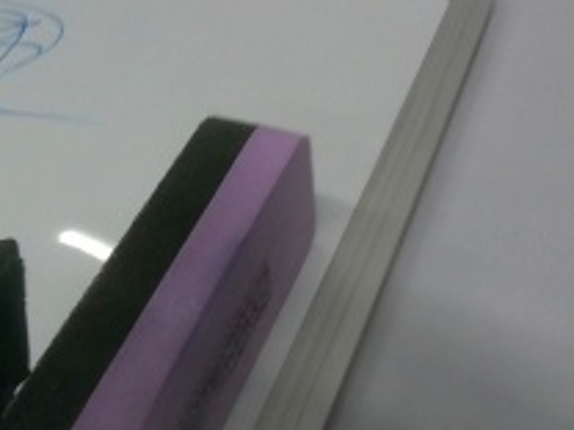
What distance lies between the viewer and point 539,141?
0.226 meters

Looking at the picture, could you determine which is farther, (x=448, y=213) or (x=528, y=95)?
(x=528, y=95)

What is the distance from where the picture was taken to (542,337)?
18.0cm

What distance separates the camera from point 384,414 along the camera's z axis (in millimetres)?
168

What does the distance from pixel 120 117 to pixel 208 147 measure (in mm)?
95

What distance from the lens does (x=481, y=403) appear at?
16.9cm

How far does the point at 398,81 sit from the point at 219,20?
87mm

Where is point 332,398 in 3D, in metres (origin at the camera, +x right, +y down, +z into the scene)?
(0.012, 0.051, 0.165)

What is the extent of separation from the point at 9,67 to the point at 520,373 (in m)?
0.236

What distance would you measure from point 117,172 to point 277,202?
0.091m

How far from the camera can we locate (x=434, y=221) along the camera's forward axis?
207 millimetres

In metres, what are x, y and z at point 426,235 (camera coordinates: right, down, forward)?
(0.046, 0.007, 0.203)

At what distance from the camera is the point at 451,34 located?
0.254m

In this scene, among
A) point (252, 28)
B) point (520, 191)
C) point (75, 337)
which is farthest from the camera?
point (252, 28)

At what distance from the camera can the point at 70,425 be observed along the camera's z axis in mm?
115

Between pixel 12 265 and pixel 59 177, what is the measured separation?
151 millimetres

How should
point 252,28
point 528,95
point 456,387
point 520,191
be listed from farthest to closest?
point 252,28 > point 528,95 > point 520,191 > point 456,387

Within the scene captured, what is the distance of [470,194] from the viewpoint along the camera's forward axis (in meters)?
0.213

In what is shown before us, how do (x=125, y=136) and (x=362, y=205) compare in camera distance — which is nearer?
(x=362, y=205)

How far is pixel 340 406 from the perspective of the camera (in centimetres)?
17.0

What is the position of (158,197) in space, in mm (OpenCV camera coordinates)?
(-32, -4, 149)

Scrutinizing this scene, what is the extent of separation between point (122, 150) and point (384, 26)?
0.123 m

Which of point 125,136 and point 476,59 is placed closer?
point 125,136
